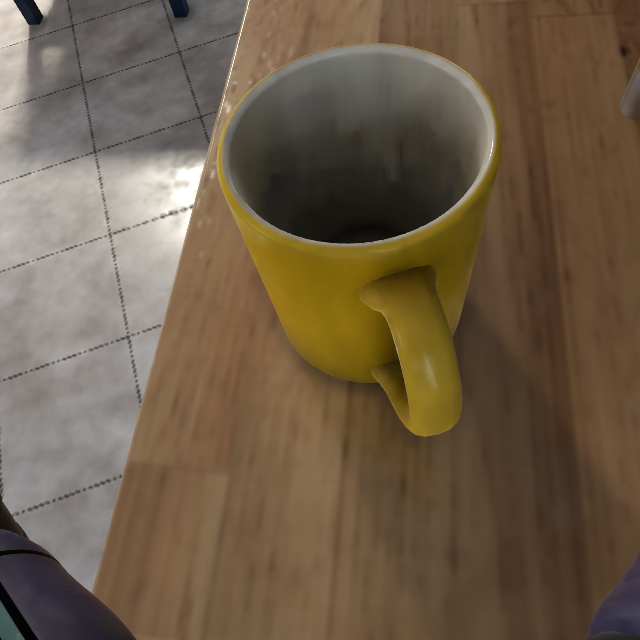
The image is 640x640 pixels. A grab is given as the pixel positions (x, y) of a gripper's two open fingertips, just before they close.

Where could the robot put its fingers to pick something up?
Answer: [[220, 222], [500, 259]]

